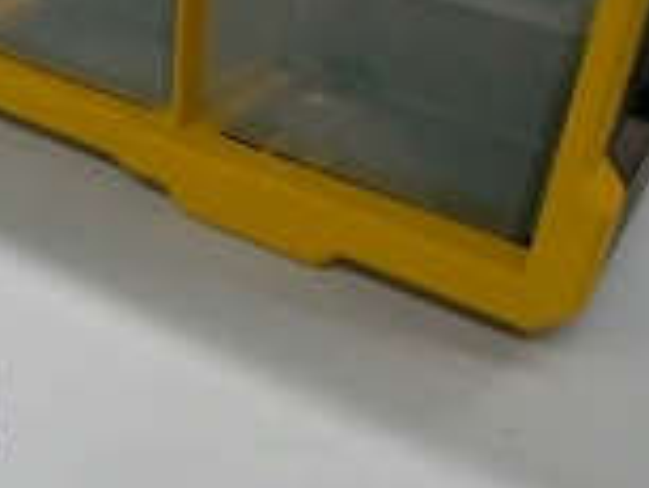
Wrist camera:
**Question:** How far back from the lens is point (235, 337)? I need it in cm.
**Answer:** 24.8 cm.

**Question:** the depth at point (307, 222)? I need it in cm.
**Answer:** 27.0 cm from the camera.

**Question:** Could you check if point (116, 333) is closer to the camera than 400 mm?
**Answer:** Yes

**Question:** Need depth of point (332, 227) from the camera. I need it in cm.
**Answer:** The depth is 26.7 cm.

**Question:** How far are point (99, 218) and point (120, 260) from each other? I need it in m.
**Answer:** Around 0.024 m, point to point.

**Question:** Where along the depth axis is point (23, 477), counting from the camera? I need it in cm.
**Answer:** Point (23, 477) sits about 20.0 cm away.

